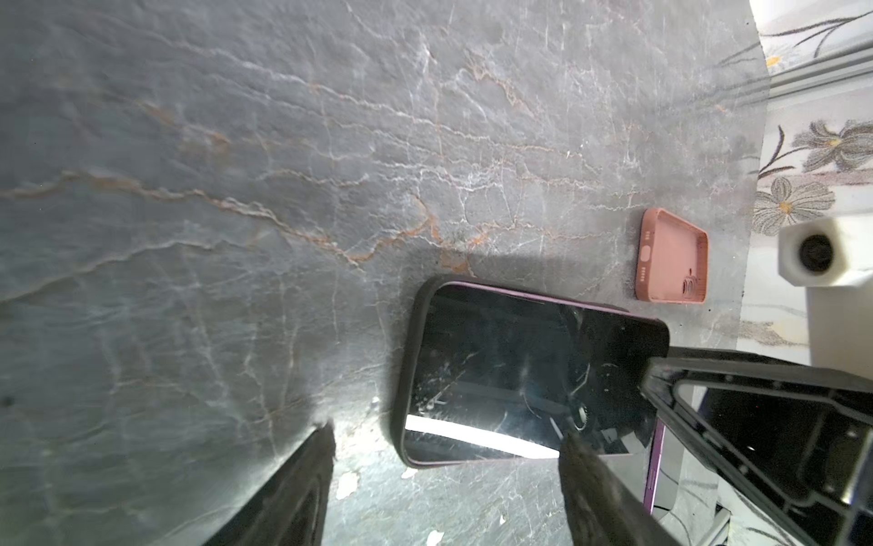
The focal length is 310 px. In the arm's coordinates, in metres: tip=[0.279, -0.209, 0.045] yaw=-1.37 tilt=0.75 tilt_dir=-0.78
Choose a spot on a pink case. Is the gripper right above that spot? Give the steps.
Pink case: pixel (673, 257)
Spot straight below the gripper: (388, 399)
Error right in the picture ≈ 0.299 m
Error up in the picture ≈ 0.044 m
Picture right, in the arm's axes = (cos(yaw), sin(yaw)) = (cos(-1.37), sin(-1.37)) = (0.199, -0.980)
Picture up, in the arm's axes = (-sin(yaw), cos(yaw)) = (0.980, 0.199)
Move = error right * picture right + error up * picture up = 0.299 * (0.199, -0.980) + 0.044 * (0.980, 0.199) = (0.103, -0.284) m
Goal = tip + move = (0.279, -0.209) + (0.103, -0.284) = (0.382, -0.493) m
Distance to move = sqrt(0.103^2 + (-0.284)^2) = 0.302 m
Lined up (within 0.02 m)? 0.302 >= 0.02, so no
